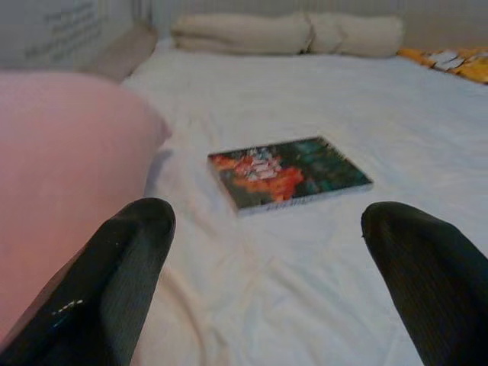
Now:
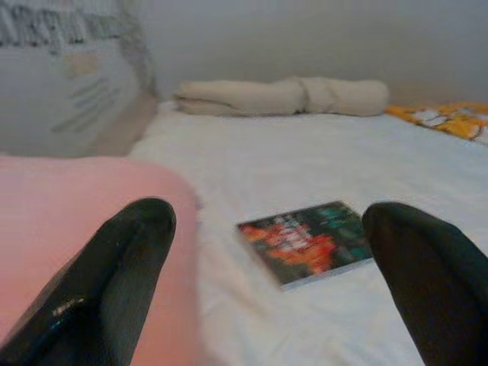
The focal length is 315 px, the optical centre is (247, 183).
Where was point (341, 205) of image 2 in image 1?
[321, 141]
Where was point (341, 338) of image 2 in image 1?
[286, 259]
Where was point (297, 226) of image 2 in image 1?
[270, 158]
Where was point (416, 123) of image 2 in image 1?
[429, 66]
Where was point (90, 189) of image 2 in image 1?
[29, 97]
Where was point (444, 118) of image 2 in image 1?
[461, 61]
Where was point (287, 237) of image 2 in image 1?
[256, 168]
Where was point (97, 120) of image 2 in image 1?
[79, 48]
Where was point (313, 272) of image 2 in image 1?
[273, 200]
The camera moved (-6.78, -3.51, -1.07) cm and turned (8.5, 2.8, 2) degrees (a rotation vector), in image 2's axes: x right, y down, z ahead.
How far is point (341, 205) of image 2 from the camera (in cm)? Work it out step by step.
In image 1: (321, 141)
Lens distortion: small
Corrected for the turn = (321, 141) rotated by (-8.5, -2.8, -2) degrees = (304, 186)
Parallax in x = 304 − 341 = -37 px
Pixels from centre = 304 − 247 = 57 px
Depth = (focal length × move right − pixels from centre × move ahead) ÷ parallax = (315 × (-6.78) − 57 × (-1.07)) ÷ (-37) = (-2135.7 − (-60.99)) ÷ (-37) = -2074.71 ÷ (-37) = 56.1 cm
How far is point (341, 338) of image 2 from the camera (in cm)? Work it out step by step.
In image 1: (286, 259)
Lens distortion: small
Corrected for the turn = (286, 259) rotated by (-8.5, -2.8, -2) degrees = (276, 309)
Parallax in x = 276 − 341 = -65 px
Pixels from centre = 276 − 247 = 29 px
Depth = (focal length × move right − pixels from centre × move ahead) ÷ parallax = (315 × (-6.78) − 29 × (-1.07)) ÷ (-65) = (-2135.7 − (-31.03)) ÷ (-65) = -2104.67 ÷ (-65) = 32.4 cm
